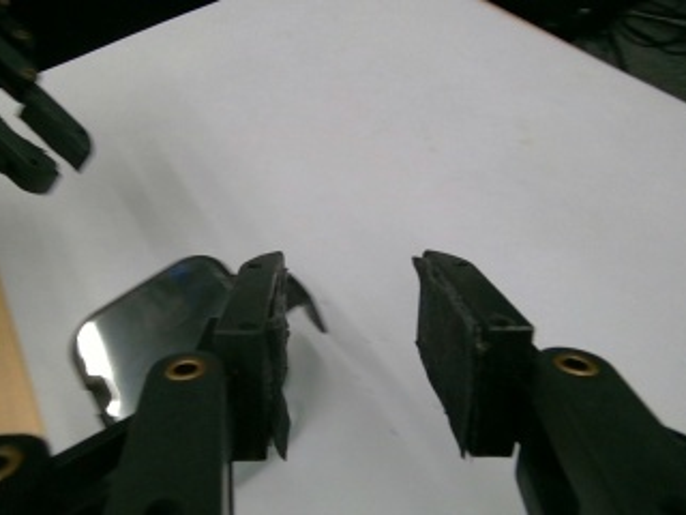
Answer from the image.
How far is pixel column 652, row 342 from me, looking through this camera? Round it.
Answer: 28 cm
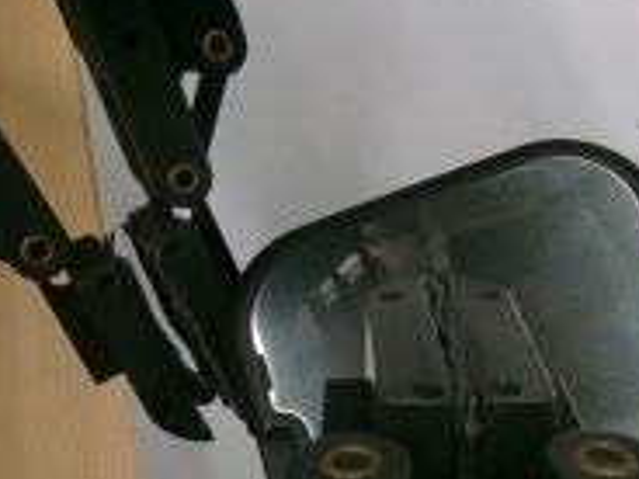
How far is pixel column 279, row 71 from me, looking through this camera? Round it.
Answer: 24 cm
